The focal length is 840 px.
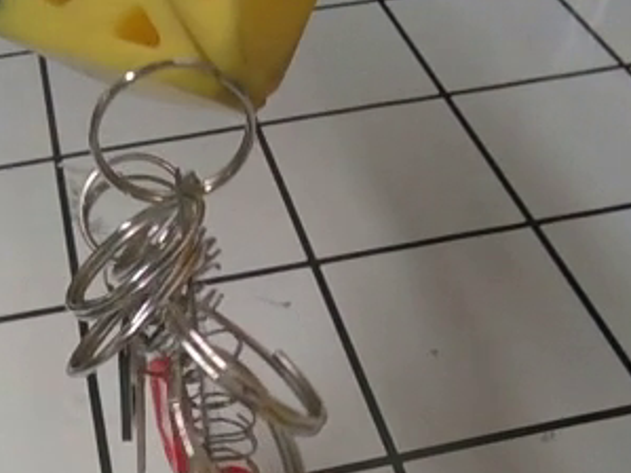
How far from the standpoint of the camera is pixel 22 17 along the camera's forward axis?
118 mm

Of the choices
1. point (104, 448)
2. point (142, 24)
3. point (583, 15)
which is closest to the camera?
point (142, 24)

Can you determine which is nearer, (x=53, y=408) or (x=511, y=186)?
(x=53, y=408)

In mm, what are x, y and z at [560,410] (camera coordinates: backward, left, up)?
(-313, -89, -64)

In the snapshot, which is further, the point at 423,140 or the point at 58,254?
the point at 423,140

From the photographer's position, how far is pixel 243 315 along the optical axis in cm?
33.7

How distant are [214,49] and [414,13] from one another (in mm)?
418

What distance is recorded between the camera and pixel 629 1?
0.529 metres

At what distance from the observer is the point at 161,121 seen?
1.402ft

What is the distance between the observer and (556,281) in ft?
1.183

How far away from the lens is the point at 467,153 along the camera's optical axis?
420 mm

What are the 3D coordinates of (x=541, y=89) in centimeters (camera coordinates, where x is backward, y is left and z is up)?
(-46.1, -11.4, 7.3)

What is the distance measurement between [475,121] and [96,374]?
234 millimetres

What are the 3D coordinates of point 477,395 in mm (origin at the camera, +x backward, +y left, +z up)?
(-315, -60, -59)

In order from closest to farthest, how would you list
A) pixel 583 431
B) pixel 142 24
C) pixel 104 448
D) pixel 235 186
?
pixel 142 24 → pixel 104 448 → pixel 583 431 → pixel 235 186

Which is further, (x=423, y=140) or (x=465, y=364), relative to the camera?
(x=423, y=140)

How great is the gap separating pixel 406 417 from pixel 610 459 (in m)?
0.071

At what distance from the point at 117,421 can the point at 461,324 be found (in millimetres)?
141

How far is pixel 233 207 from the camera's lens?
383mm

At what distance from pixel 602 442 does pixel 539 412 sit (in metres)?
0.023

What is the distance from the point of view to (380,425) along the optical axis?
11.89 inches

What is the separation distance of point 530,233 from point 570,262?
0.022 m

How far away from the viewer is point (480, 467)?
0.292 metres
